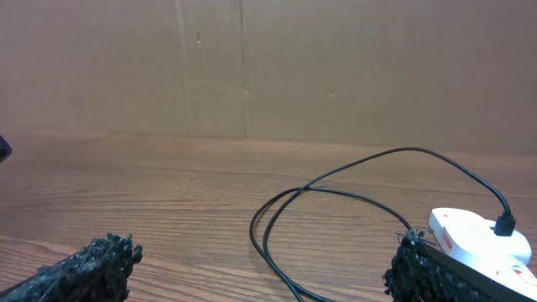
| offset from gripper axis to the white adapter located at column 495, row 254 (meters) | 0.22 right / 0.13 down |
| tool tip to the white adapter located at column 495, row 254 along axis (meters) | 0.12 |
